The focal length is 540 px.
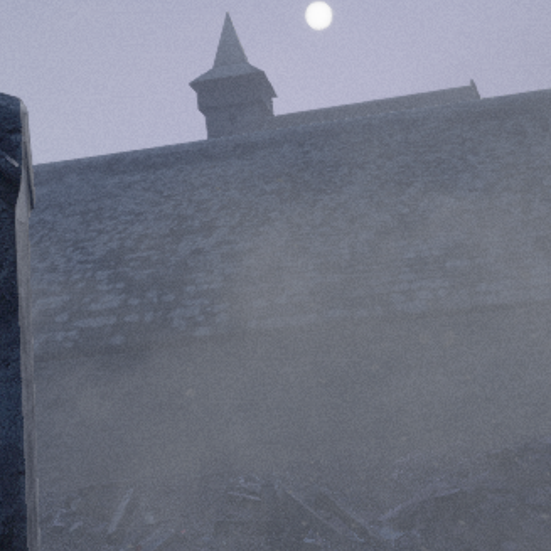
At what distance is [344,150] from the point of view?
17154mm

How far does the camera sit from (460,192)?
14209 mm

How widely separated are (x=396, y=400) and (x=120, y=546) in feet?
19.2

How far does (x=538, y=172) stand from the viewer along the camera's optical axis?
14102 millimetres

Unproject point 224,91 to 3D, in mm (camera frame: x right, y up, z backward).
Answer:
(-2908, 10727, -30301)

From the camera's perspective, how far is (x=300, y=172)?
16739mm

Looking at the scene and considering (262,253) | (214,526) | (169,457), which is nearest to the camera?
(214,526)

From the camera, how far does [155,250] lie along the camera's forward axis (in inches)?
606

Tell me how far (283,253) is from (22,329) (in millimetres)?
10919

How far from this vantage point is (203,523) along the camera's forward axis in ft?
31.9

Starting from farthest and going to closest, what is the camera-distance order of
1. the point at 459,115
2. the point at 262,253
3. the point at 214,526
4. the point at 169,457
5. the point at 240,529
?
the point at 459,115 > the point at 262,253 > the point at 169,457 > the point at 214,526 > the point at 240,529

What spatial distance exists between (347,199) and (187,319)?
5.49 meters

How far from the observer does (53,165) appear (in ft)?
67.0

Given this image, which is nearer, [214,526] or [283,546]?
[283,546]

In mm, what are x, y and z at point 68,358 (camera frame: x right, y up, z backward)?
(-4689, -1757, -13306)

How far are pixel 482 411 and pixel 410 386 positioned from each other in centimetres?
159

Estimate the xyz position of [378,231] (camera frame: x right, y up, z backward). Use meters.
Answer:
(2.70, 1.19, -13.85)

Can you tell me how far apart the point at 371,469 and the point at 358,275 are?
420cm

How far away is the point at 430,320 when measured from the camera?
1192 centimetres

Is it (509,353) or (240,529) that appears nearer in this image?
(240,529)

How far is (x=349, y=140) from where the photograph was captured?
1758cm

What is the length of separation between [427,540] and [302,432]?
4653 millimetres
